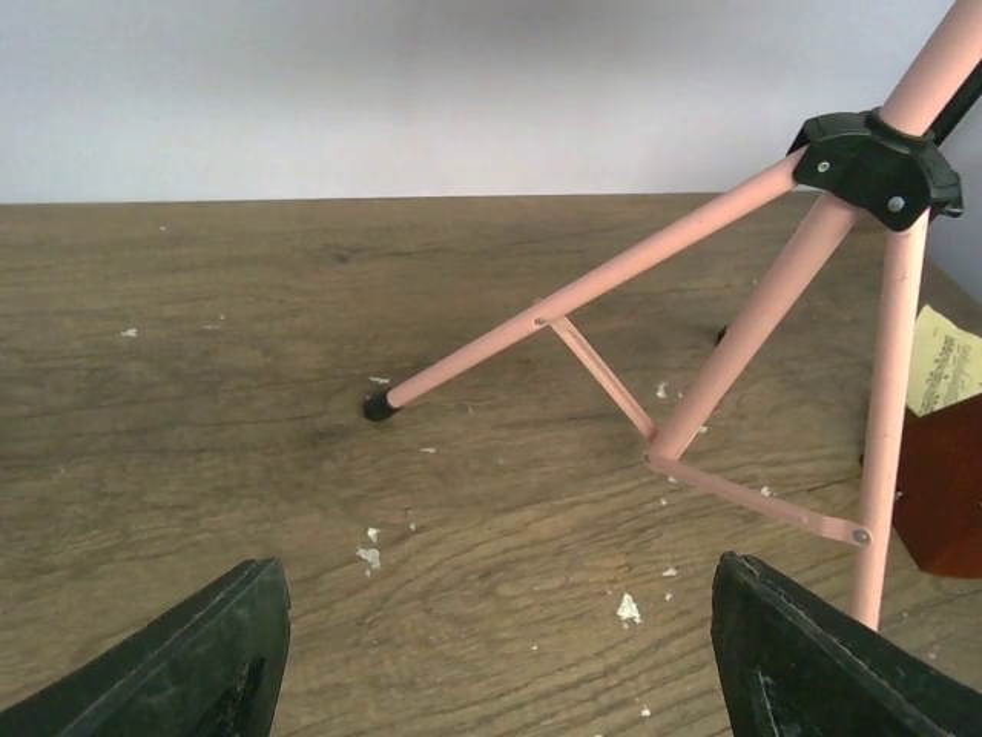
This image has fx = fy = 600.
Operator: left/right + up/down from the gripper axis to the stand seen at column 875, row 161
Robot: Right: 14.9cm / up: 4.9cm.
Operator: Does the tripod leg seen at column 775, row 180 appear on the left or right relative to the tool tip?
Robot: Right.
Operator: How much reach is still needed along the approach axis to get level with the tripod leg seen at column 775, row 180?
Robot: About 19.2cm.
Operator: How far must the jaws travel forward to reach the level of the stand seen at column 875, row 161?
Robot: About 17.7cm.
